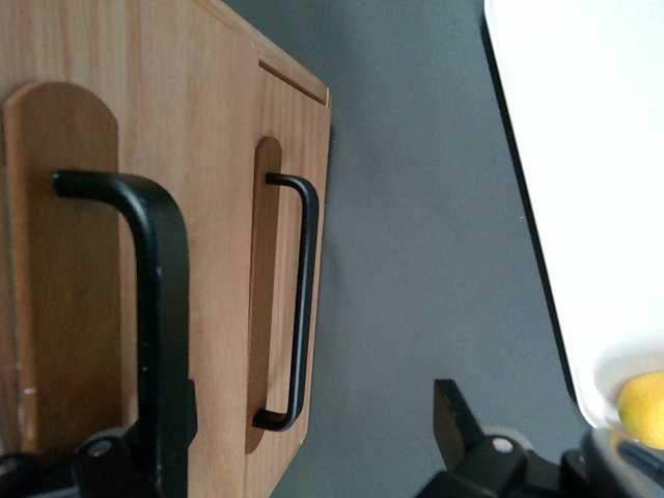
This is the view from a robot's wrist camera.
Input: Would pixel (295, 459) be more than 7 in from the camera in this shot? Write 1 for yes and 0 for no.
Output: 1
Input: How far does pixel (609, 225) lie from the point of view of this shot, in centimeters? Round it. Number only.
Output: 30
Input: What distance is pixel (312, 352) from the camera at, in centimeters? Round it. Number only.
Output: 40
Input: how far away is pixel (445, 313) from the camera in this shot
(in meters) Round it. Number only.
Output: 0.36
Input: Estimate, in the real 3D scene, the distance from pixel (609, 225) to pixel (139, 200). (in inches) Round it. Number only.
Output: 13
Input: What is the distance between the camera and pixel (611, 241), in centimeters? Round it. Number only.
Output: 30
